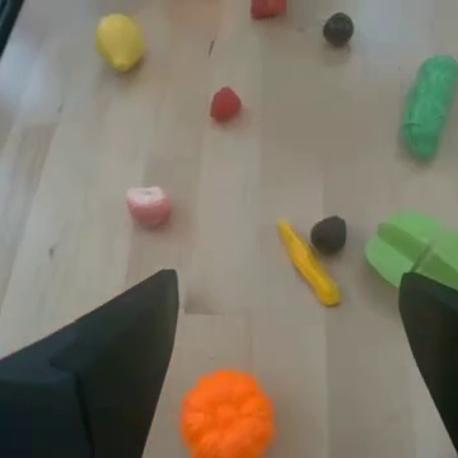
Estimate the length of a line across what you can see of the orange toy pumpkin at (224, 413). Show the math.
Actual span ≈ 4.7 cm
Edges: (182, 413), (271, 413)
Span in pixels = 271 - 182 = 89 px
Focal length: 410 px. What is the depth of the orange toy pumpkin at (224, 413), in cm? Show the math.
Depth = focal length × actual span / span in pixels = 410 × 4.7 / 89 = 21.7 cm
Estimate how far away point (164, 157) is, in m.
0.34
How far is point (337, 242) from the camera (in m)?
0.27
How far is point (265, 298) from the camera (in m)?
0.28
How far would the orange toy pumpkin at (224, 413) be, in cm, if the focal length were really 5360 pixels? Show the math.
Depth = focal length × actual span / span in pixels = 5360 × 4.7 / 89 = 283.1 cm
